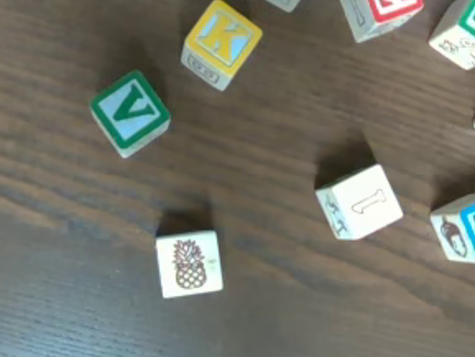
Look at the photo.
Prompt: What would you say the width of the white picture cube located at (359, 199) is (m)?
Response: 0.035

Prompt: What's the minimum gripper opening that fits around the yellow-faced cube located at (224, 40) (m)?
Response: 0.031

